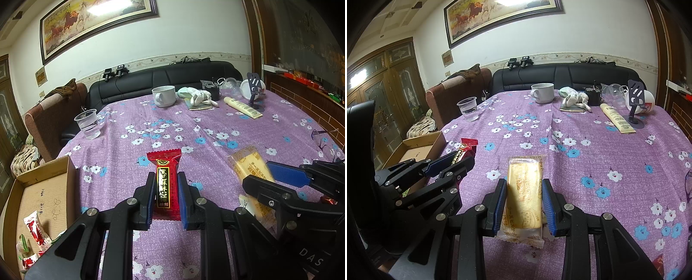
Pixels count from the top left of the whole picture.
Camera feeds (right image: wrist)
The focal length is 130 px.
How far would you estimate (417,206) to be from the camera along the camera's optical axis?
7.6 centimetres

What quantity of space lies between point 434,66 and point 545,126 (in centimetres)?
304.0

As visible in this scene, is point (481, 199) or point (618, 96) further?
point (618, 96)

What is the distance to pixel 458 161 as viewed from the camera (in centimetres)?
14.1

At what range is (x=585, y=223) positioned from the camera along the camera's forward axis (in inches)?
2.39

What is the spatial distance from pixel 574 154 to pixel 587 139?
0.057 metres

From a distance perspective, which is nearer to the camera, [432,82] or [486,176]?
[486,176]

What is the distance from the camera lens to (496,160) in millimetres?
258

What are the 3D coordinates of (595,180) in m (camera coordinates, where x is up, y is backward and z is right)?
(-0.051, -0.183, 0.115)

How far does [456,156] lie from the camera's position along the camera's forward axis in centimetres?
15.7

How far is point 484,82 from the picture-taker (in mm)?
1541

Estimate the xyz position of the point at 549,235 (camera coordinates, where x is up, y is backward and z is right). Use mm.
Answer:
(-105, -131, 32)

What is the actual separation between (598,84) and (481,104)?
3.838ft

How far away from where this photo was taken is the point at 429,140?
0.335 meters

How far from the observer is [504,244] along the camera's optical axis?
13.1 centimetres

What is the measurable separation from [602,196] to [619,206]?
0.104 ft

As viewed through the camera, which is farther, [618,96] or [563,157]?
[618,96]
